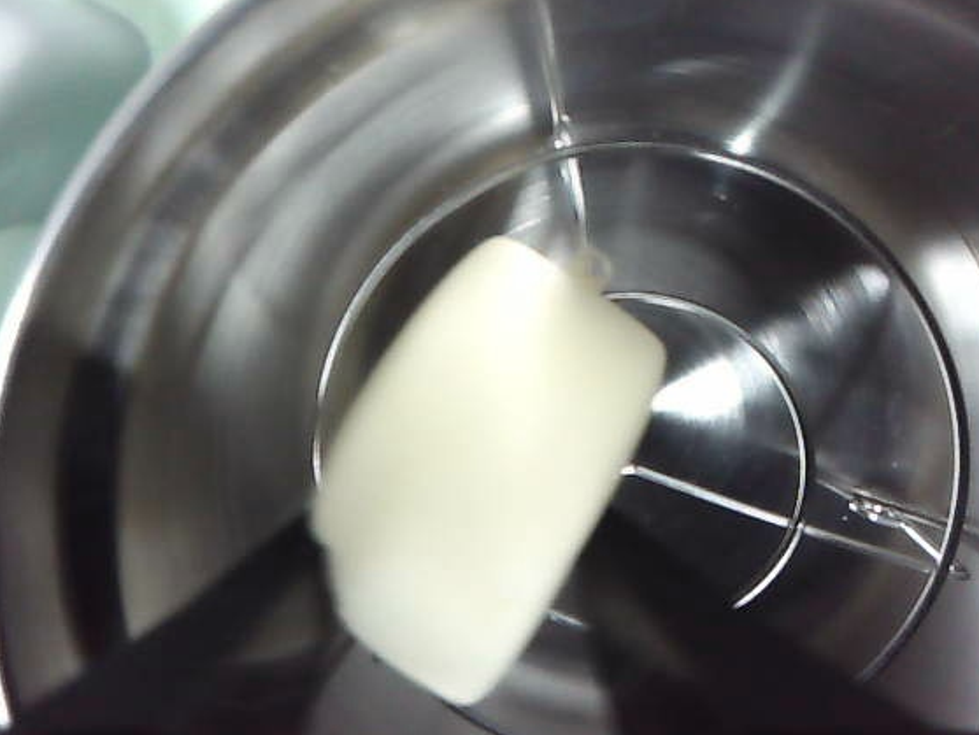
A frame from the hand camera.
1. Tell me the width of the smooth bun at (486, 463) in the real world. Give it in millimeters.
36 mm
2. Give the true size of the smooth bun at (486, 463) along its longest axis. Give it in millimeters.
70 mm
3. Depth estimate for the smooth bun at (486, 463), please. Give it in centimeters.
9.9 cm
